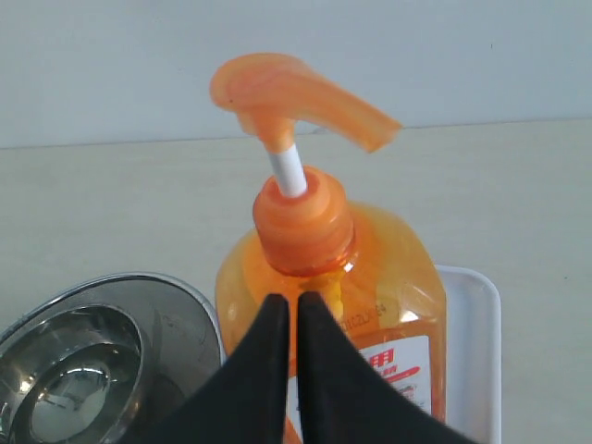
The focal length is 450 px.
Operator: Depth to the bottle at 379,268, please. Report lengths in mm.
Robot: 174 mm or so.
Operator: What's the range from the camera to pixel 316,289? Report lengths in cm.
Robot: Looks like 16.9 cm.
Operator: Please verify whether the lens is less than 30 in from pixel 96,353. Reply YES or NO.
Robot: YES
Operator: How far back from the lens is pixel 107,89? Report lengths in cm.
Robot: Pixel 107,89 sits about 69.6 cm away.
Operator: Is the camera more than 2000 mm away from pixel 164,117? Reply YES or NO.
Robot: NO
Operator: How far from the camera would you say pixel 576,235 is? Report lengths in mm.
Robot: 431 mm from the camera.
